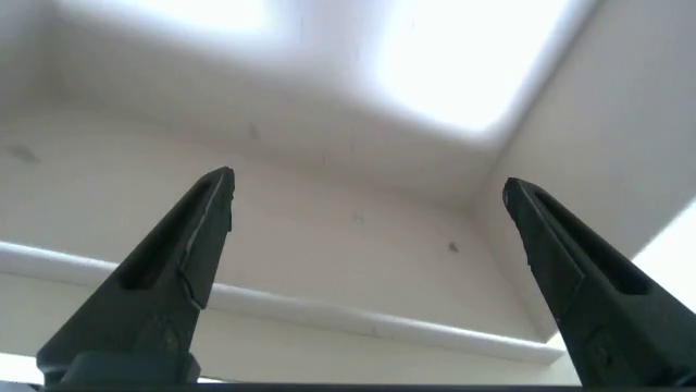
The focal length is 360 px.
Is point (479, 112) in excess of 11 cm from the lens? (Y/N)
Y.
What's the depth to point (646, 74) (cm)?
Roughly 17.2 cm.
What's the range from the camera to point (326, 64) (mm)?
Estimated at 238 mm.
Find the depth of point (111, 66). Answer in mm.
Close to 238 mm.
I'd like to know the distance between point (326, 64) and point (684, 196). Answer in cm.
About 19.8 cm.
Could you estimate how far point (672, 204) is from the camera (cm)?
Point (672, 204) sits about 14.9 cm away.
